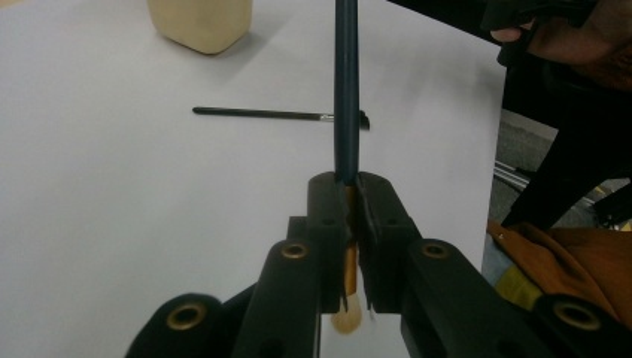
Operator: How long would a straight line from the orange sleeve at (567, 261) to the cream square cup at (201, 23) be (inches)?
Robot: 17.0
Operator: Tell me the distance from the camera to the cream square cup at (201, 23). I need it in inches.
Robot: 11.7
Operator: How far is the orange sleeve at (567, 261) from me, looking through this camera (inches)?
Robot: 13.0
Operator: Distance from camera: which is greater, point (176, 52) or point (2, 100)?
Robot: point (176, 52)
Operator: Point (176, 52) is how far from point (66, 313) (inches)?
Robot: 9.8
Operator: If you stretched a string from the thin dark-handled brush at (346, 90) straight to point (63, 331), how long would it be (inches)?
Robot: 7.8
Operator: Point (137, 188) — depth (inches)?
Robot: 9.0
